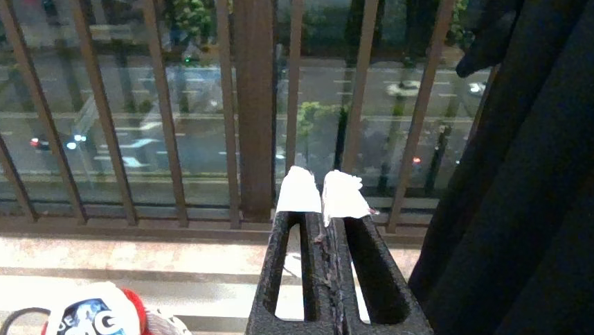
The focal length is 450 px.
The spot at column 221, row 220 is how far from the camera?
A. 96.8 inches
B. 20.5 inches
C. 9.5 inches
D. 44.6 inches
D. 44.6 inches
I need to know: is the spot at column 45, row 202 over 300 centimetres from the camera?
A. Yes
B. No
B. No
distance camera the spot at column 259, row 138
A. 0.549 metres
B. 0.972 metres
B. 0.972 metres
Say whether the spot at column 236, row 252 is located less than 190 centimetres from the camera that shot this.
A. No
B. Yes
B. Yes
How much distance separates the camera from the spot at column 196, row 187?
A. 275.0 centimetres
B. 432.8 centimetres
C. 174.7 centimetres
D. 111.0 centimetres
D. 111.0 centimetres
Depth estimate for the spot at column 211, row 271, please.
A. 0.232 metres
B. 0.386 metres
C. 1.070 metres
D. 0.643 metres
C. 1.070 metres
